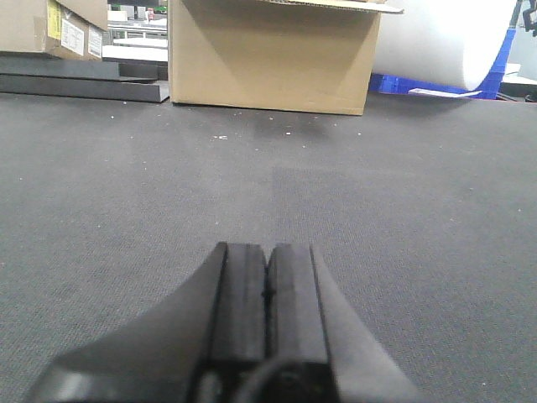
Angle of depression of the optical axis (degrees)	25
